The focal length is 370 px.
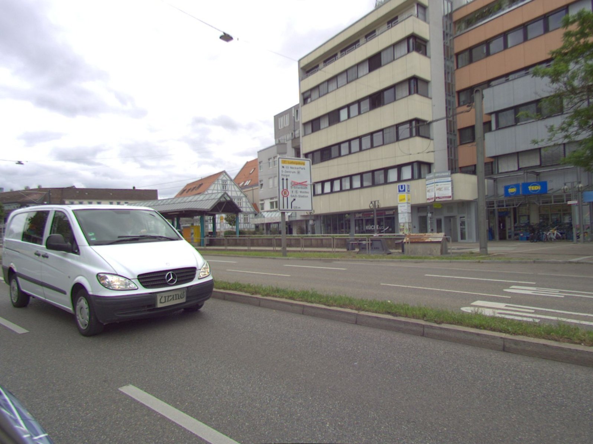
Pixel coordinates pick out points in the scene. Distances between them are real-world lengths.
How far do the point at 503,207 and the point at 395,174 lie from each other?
10.2 m

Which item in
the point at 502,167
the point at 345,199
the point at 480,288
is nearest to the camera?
the point at 480,288

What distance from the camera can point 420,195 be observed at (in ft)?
107

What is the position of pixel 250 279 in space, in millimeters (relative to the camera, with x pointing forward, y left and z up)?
(10536, 1292, -1603)

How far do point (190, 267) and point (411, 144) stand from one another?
100ft

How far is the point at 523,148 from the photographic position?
2990 centimetres

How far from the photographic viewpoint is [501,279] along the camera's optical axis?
35.1 ft

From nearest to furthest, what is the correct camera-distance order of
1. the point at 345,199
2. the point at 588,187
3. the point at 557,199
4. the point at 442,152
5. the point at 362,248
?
the point at 362,248 → the point at 588,187 → the point at 557,199 → the point at 442,152 → the point at 345,199

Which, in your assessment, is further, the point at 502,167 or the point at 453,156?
the point at 453,156

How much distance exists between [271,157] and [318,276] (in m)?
44.9

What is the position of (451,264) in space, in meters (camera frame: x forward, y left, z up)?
(15.78, -6.66, -1.78)

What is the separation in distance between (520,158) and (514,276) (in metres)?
23.2

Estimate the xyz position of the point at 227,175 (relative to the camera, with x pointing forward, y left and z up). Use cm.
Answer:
(6383, 1194, 783)

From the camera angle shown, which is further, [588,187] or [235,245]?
[235,245]

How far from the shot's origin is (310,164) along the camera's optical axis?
21.2 m

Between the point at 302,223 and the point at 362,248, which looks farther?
the point at 302,223

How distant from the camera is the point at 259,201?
68496 mm

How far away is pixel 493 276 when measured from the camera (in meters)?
11.7

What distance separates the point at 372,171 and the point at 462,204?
939cm

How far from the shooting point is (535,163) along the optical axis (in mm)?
29426

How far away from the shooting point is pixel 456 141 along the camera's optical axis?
122 feet

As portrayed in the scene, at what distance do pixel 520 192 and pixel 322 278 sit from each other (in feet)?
75.0

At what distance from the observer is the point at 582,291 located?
8423mm
